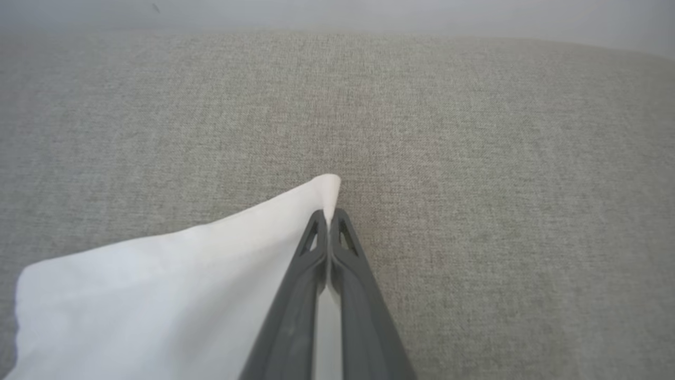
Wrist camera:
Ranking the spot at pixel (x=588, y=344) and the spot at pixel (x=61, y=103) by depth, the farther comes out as the spot at pixel (x=61, y=103).
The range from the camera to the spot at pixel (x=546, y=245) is 9.3 cm.
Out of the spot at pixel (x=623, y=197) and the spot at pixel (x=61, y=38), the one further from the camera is the spot at pixel (x=61, y=38).
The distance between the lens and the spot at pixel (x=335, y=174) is 10.3 cm.
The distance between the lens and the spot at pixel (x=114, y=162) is 10.6 cm.
